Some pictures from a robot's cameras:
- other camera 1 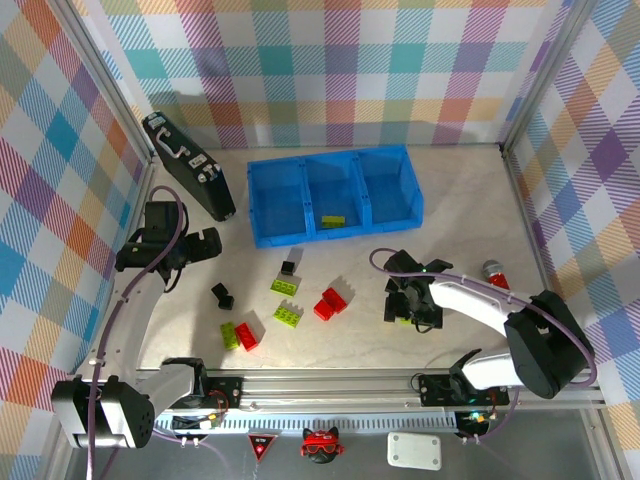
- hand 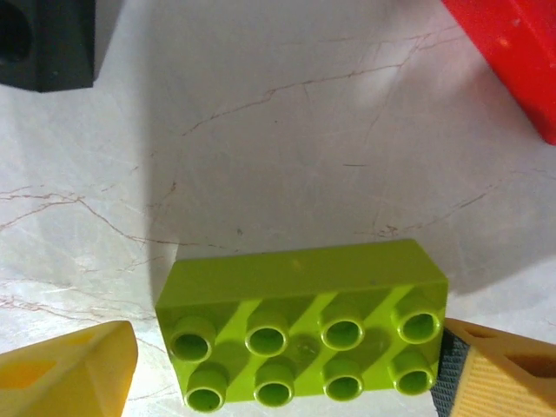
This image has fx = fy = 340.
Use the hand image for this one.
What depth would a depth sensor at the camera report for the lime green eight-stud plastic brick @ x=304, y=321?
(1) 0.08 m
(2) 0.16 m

1

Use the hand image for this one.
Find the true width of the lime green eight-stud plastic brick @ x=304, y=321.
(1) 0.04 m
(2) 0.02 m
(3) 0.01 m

1

